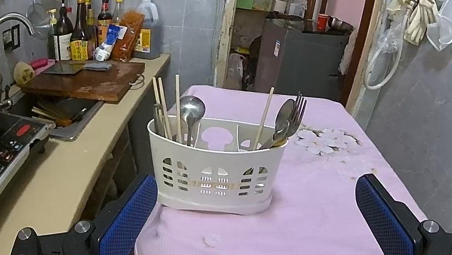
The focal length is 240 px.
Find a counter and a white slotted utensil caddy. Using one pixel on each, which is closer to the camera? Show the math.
Counter: at (77, 159), depth ≈ 34.8 cm
White slotted utensil caddy: at (218, 178), depth ≈ 30.5 cm
Depths: 30.5 < 34.8
Closer to the camera: white slotted utensil caddy
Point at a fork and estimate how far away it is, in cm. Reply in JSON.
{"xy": [296, 114], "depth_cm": 31.2}
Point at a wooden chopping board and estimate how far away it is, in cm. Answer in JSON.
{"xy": [85, 81], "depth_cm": 56.1}
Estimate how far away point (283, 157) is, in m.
0.491
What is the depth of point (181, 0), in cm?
87.9
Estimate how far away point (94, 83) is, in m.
0.559
